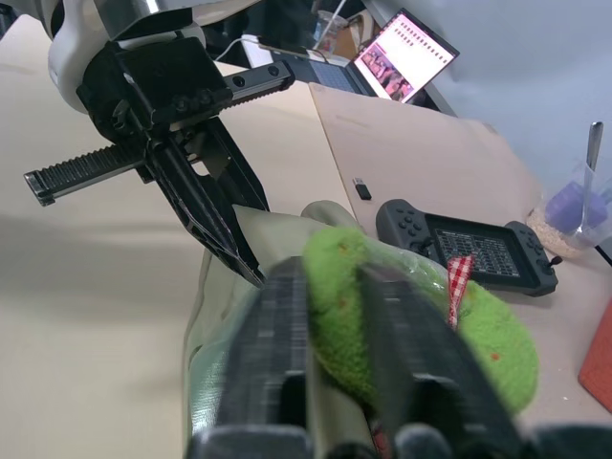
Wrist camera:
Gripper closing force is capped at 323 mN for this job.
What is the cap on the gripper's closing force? 323 mN
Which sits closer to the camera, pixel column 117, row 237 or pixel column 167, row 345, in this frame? pixel column 167, row 345
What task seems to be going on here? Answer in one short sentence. A robot seems to be handling a fuzzy green item at a pale bag on the table.
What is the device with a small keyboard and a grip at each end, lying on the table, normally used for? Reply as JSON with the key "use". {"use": "controlling a machine or computer by hand"}
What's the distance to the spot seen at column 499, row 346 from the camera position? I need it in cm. approx. 10.0 cm
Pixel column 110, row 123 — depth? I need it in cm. approx. 16.2 cm
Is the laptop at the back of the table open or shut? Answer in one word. Open
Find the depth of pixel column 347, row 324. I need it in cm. approx. 9.1 cm
